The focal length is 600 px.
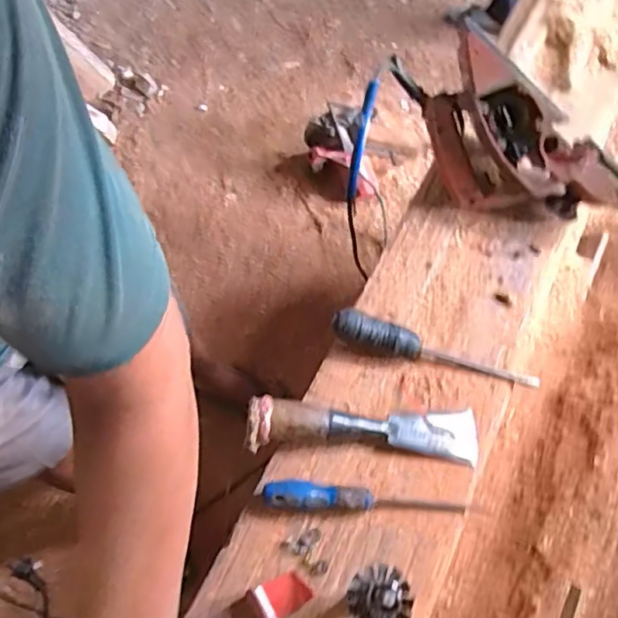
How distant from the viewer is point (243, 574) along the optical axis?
56.6cm

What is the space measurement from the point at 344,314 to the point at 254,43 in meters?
1.544

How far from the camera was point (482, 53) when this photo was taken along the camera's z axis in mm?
688

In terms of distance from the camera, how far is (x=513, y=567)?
740mm

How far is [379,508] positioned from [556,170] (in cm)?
43.5

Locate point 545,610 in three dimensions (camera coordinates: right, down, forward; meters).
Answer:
(0.271, 0.346, 0.693)

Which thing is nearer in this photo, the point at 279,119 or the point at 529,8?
the point at 529,8

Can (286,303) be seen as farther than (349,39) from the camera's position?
No

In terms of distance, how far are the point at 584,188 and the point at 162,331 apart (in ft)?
1.871

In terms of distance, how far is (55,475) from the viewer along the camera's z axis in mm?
1007

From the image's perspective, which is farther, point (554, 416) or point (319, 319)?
point (319, 319)

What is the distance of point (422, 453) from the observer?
627 millimetres

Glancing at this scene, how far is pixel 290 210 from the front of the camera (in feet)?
5.146

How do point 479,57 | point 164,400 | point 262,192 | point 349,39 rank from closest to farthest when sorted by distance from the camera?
point 164,400, point 479,57, point 262,192, point 349,39

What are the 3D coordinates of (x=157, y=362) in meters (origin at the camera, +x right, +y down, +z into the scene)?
(-0.084, 0.030, 0.333)

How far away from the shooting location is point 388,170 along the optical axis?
1.625 meters

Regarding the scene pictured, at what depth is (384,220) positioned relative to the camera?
1.523 meters

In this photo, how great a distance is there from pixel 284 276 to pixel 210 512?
23.42 inches

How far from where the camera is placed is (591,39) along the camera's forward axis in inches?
35.24

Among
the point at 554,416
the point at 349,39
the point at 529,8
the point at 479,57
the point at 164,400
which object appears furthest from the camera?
the point at 349,39

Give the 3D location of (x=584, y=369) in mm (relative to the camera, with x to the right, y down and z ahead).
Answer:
(392, 87, 859)

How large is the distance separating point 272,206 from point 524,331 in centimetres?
99.5

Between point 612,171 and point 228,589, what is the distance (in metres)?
0.613
